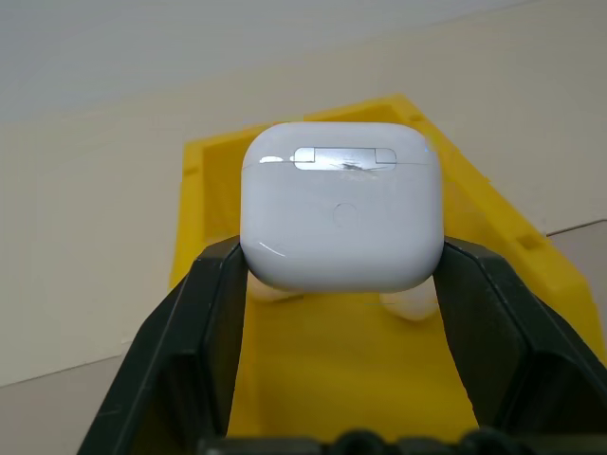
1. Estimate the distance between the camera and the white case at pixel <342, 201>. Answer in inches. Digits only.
3.5
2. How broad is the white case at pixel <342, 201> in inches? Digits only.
1.9
